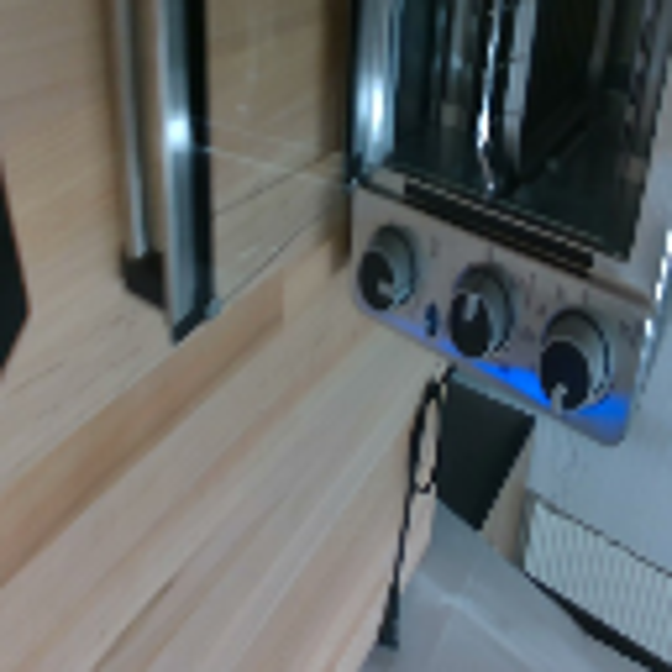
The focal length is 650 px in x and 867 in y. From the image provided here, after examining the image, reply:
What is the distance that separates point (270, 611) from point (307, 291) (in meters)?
0.196

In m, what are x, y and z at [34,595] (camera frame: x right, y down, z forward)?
(-0.143, 0.093, 0.309)

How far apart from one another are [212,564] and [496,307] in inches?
8.70

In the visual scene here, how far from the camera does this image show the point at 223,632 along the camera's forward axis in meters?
0.459

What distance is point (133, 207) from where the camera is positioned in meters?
0.290

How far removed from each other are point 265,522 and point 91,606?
0.153 m

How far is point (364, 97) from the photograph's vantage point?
41.5 cm

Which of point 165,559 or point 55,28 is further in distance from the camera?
point 165,559

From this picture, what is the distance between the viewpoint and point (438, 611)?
32.17 inches

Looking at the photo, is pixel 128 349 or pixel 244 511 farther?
pixel 244 511

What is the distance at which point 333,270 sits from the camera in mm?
482

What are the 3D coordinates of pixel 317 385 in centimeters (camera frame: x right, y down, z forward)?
(-1.5, 3.0, 49.8)

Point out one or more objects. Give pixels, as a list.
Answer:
- dark cable (422,480)

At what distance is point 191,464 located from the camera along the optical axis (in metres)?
0.387

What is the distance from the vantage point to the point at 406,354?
644 millimetres

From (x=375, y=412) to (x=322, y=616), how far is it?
151 millimetres

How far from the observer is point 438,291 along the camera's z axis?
42.2cm
